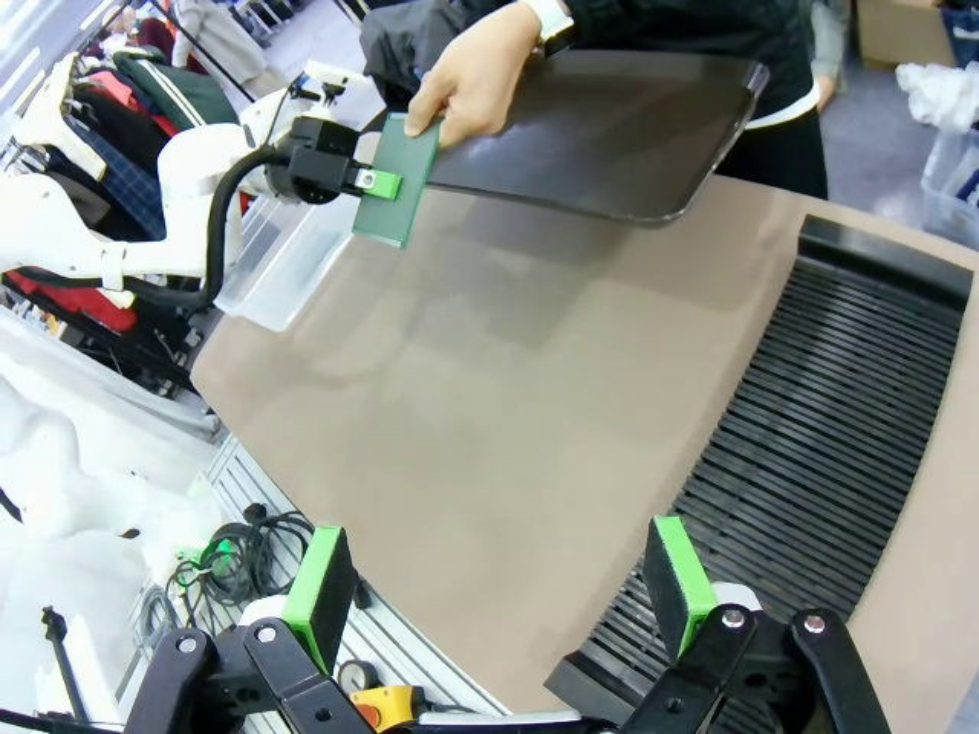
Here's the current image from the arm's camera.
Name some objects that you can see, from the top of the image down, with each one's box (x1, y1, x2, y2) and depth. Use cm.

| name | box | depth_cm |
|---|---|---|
| dark green jacket | [113, 49, 239, 130] | 135.5 |
| clear plastic bin | [214, 196, 358, 332] | 77.8 |
| black ribbed tray | [546, 219, 971, 723] | 39.1 |

